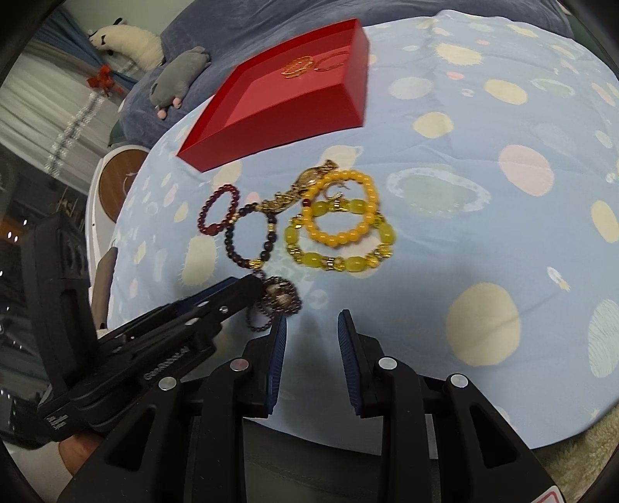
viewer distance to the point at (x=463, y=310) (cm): 11.1
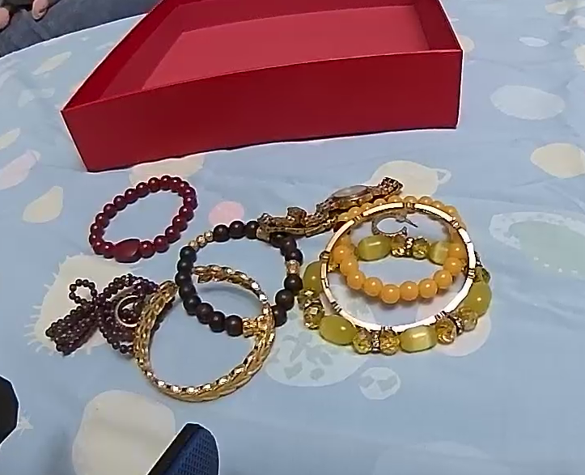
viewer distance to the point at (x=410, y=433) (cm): 15.5
